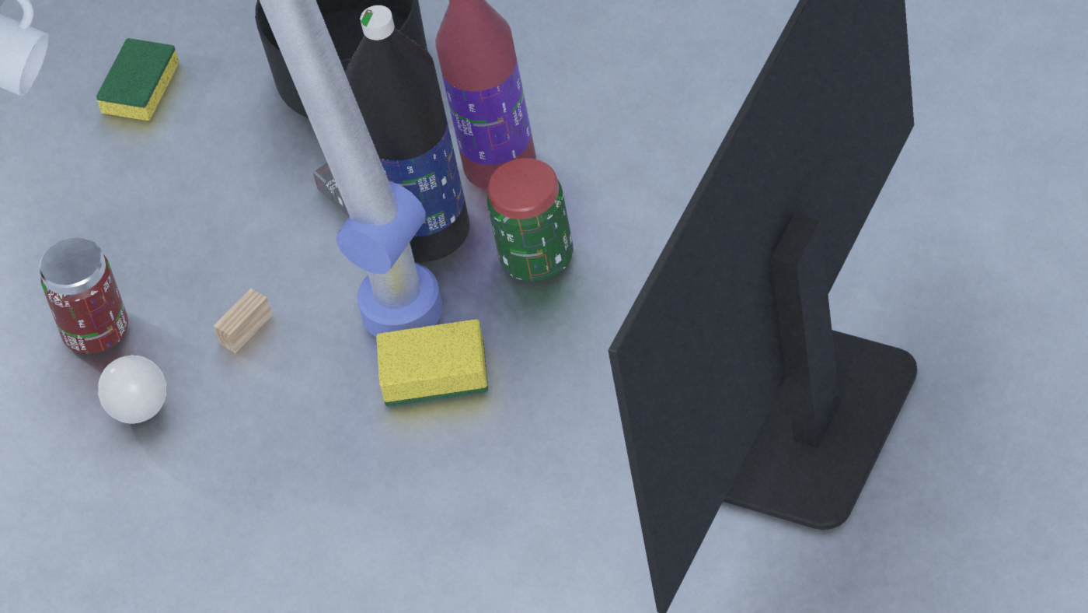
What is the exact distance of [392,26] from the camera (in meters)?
3.368

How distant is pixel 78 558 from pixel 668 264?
0.779 metres

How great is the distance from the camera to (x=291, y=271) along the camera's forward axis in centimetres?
359.0

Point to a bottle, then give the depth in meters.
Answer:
[409,129], 3.425 meters

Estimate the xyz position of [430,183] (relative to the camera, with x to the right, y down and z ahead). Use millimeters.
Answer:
(-111, -120, 3492)

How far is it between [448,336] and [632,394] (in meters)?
0.573

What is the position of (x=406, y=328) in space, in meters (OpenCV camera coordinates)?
(-0.135, 0.022, 3.494)

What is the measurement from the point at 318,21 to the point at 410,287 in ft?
1.172

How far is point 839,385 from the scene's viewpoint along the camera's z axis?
3.397 m

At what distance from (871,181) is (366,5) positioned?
683mm

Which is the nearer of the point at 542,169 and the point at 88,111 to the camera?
the point at 542,169

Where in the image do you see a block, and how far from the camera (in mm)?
(242, 320), 3520 mm

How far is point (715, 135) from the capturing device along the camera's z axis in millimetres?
3631

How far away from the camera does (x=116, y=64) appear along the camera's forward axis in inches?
148.36

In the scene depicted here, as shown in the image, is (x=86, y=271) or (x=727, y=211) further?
(x=86, y=271)

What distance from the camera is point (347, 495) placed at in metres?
3.403

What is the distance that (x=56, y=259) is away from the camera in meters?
3.495

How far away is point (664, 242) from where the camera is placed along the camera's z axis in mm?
3551

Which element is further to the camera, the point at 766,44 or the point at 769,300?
the point at 766,44
